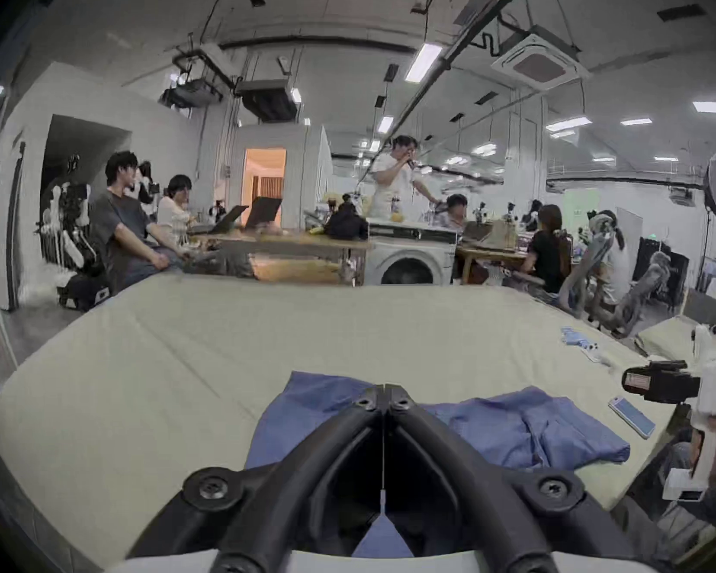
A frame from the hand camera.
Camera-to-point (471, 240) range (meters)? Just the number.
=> 1.6
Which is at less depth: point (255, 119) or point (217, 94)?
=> point (217, 94)
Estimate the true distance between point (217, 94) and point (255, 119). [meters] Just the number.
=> 1.3
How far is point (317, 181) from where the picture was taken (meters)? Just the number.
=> 6.0
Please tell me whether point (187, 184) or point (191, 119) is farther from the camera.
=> point (191, 119)
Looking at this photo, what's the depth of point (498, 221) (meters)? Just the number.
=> 1.6
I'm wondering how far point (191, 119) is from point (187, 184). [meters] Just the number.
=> 4.7
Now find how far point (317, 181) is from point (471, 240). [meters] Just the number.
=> 5.4
